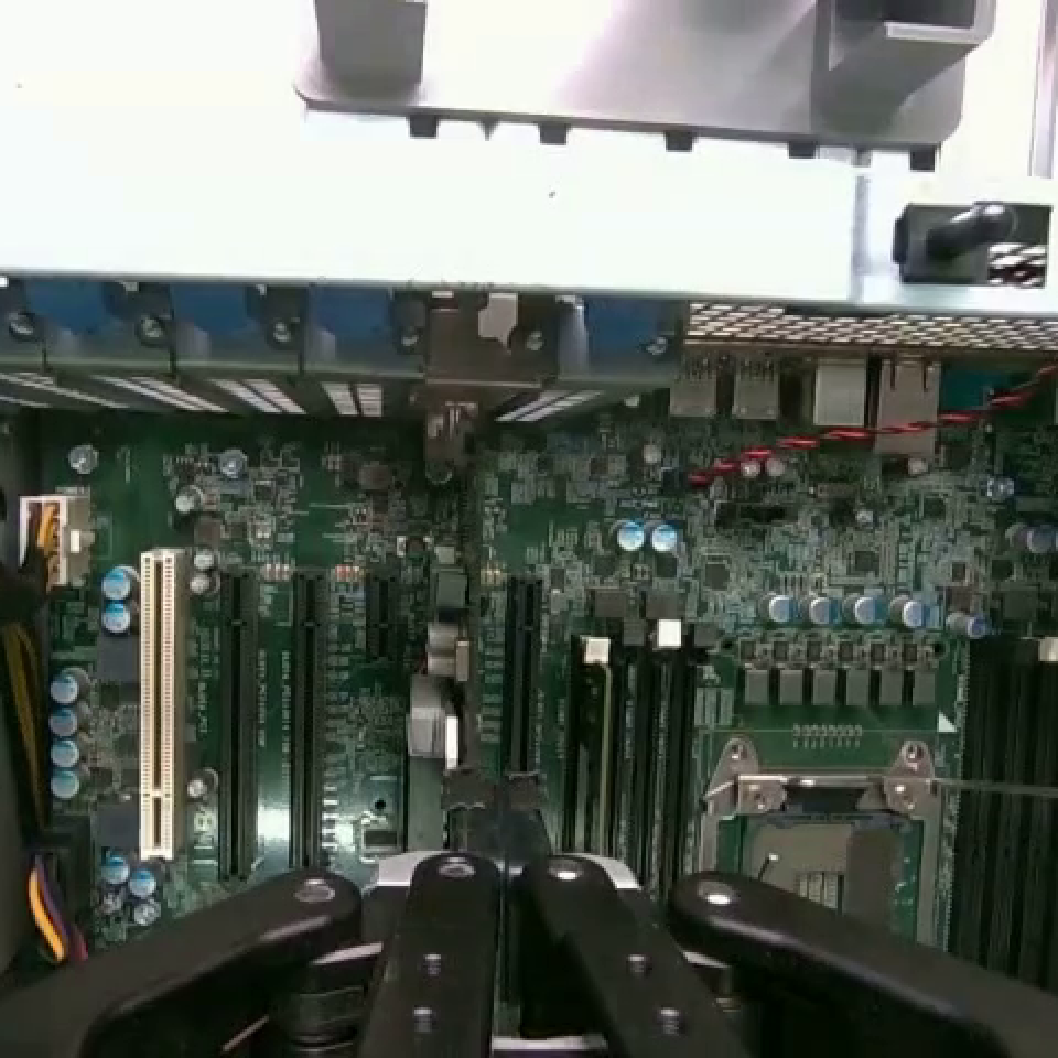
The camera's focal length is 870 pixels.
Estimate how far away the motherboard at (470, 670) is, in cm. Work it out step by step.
Actual size ≈ 27.4 cm
Endpoints: (53, 670), (974, 672)
Size in pixels = √((974 - 53)² + (672 - 670)²) = 921 px
Depth = focal length · actual size / size in pixels = 870 · 27.4 / 921 = 25.9 cm
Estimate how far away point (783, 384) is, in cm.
24.1
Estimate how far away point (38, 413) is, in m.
0.242
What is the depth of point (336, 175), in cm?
9.7
